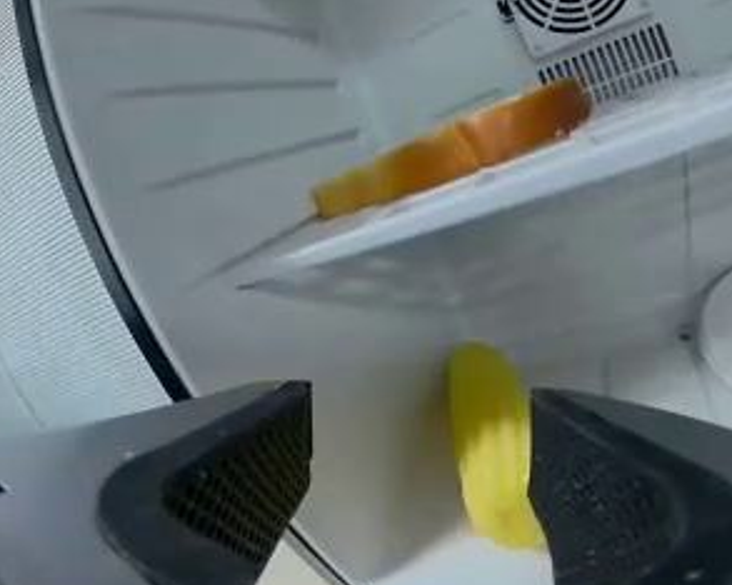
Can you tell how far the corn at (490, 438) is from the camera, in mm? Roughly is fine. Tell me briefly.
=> Around 169 millimeters.
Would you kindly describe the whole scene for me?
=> The view is tilted and shows a pale compartment with a white shelf, on which a golden-brown, bread-like item is resting. Below the shelf is a yellow item that looks like an ear of corn. Two dark-tipped gripper fingers reach in from the bottom of the photo.
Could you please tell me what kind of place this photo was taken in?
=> Inside what looks like a fridge
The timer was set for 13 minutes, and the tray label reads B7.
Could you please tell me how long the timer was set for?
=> The timer was set for 13 minutes.
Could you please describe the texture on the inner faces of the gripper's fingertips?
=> They have a dark, grid-like texture.
